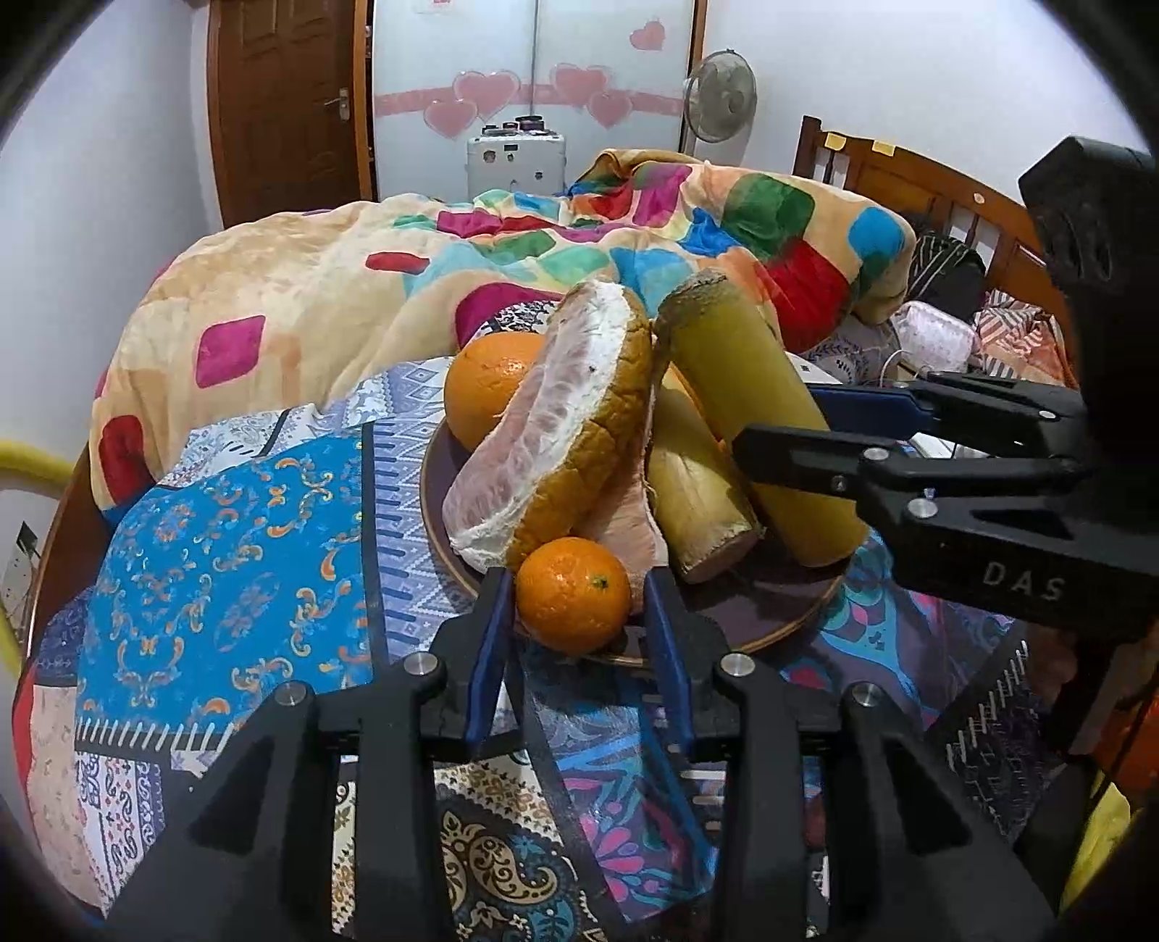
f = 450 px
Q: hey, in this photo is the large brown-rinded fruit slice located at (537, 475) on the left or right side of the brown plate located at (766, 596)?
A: left
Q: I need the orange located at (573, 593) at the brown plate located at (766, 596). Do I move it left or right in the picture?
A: right
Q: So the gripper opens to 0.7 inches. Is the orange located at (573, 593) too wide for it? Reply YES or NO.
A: YES
